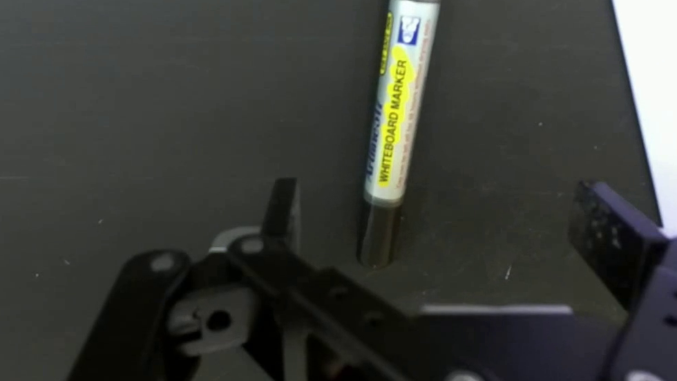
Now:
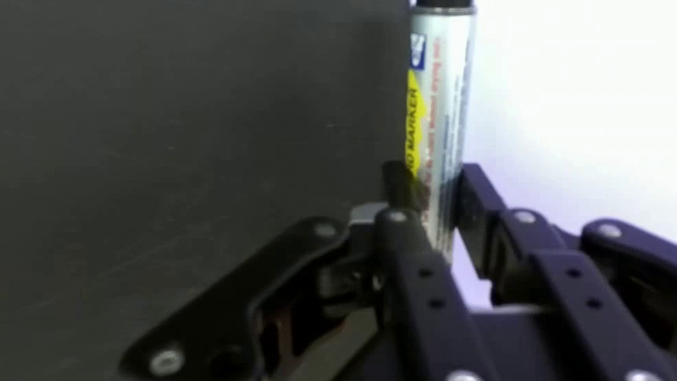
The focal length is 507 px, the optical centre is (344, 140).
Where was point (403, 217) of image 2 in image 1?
on the gripper
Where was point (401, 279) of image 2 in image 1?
on the gripper
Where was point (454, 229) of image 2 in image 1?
moved
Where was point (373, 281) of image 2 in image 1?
on the gripper
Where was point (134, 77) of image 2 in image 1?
[362, 112]
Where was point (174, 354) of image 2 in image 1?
on the gripper
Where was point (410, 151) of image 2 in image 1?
moved
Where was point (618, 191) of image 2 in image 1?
out of view
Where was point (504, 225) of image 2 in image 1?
on the gripper
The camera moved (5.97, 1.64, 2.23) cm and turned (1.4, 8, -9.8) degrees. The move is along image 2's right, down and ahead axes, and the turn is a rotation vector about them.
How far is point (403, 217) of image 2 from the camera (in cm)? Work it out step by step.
Match in image 1: it moves with the camera, so can't triangulate
Estimated depth ~ 12.6 cm
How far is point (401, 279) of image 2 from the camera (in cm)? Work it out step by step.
Match in image 1: it moves with the camera, so can't triangulate
Estimated depth ~ 9.5 cm
